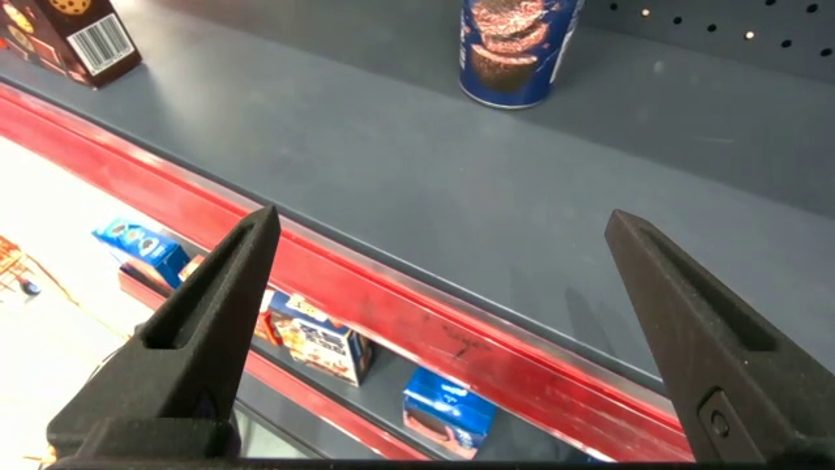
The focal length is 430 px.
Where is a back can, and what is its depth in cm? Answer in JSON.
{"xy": [517, 31], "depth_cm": 23.9}
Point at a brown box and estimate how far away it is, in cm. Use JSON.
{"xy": [65, 34], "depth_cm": 26.5}
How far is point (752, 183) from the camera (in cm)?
23.5
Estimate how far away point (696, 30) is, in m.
0.322
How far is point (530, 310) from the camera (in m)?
0.191
